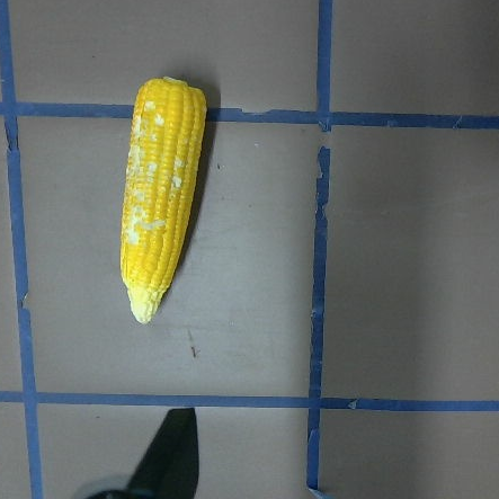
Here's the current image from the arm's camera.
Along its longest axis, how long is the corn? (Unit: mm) 183 millimeters
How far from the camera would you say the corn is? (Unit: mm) 350 millimeters
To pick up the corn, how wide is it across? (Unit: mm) 46 millimeters
